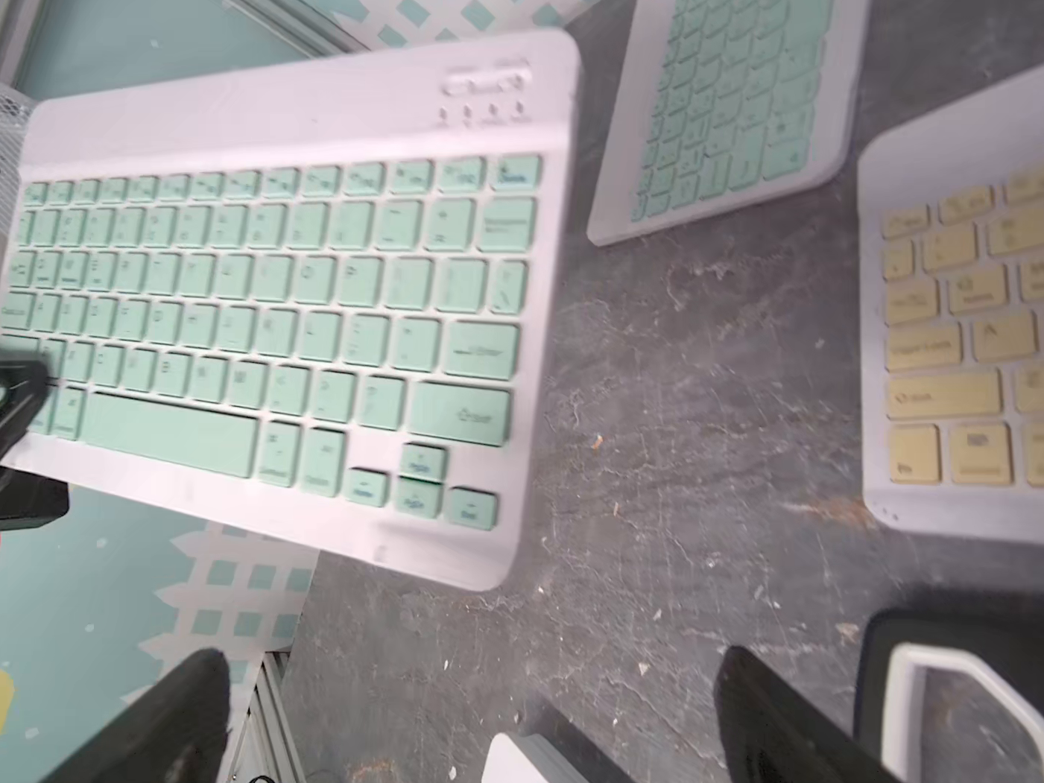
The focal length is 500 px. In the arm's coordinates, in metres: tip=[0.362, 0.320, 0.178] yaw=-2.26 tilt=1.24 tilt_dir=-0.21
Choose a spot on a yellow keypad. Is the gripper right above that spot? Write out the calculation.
Yellow keypad: at (1038, 341)
Spot straight below the gripper: (840, 711)
Error right in the image ≈ 0.092 m
Error up in the image ≈ 0.096 m
Image right, in the arm's axes = (cos(yaw), sin(yaw)) = (cos(-2.26), sin(-2.26)) = (-0.636, -0.772)
Image up, in the arm's axes = (-sin(yaw), cos(yaw)) = (0.772, -0.636)
Move = error right × image right + error up × image up = 0.092 × (-0.636, -0.772) + 0.096 × (0.772, -0.636) = (0.016, -0.132) m
New position = tip + move = (0.362, 0.320) + (0.016, -0.132) = (0.378, 0.188) m
Length of the move = √(0.016² + (-0.132)²) = 0.133 m
Lined up (within 0.02 m)? 0.133 ≥ 0.02, so no
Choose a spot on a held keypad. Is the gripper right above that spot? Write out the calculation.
Held keypad: at (272, 311)
Spot straight below the gripper: (840, 711)
Error right in the image ≈ -0.058 m
Error up in the image ≈ 0.105 m
Image right, in the arm's axes = (cos(yaw), sin(yaw)) = (cos(-2.26), sin(-2.26)) = (-0.636, -0.772)
Image up, in the arm's axes = (-sin(yaw), cos(yaw)) = (0.772, -0.636)
Move = error right × image right + error up × image up = -0.058 × (-0.636, -0.772) + 0.105 × (0.772, -0.636) = (0.118, -0.022) m
New position = tip + move = (0.362, 0.320) + (0.118, -0.022) = (0.480, 0.298) m
Length of the move = √(0.118² + (-0.022)²) = 0.120 m
Lined up (within 0.02 m)? 0.120 ≥ 0.02, so no
